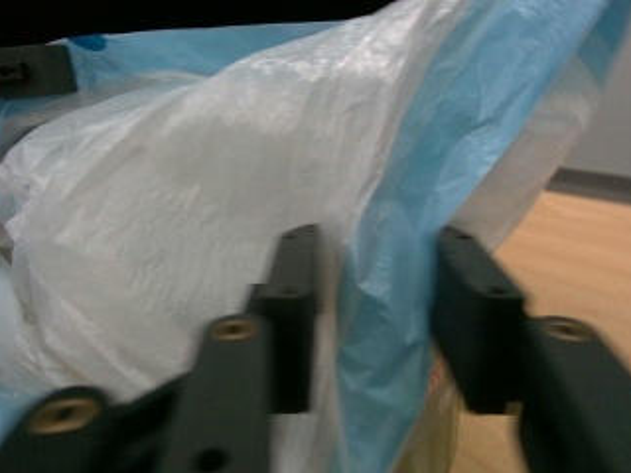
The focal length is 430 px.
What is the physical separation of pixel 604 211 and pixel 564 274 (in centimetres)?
13.5

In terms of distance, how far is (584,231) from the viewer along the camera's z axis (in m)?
0.44

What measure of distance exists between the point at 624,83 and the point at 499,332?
180.5cm

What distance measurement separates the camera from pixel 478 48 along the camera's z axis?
98 mm

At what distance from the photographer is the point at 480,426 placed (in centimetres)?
28.0

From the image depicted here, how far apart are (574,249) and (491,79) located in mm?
388

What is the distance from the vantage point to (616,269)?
0.38 m

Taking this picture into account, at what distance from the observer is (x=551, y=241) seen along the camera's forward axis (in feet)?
1.43

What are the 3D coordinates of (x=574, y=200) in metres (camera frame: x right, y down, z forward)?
(0.310, -0.044, 0.495)

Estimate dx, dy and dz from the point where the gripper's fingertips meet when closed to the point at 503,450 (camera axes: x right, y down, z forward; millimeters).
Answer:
(104, 128, 150)

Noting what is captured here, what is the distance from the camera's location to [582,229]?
442 millimetres

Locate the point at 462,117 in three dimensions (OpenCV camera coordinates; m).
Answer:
(0.035, -0.028, 0.099)

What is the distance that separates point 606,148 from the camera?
1.57 meters

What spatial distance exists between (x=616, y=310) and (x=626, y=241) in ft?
0.37

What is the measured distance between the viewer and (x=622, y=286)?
35.6 cm

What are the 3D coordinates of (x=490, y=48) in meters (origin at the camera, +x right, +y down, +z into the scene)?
(0.041, -0.044, 0.098)

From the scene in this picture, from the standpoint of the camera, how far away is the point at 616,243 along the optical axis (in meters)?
0.41

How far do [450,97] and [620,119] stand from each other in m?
1.80
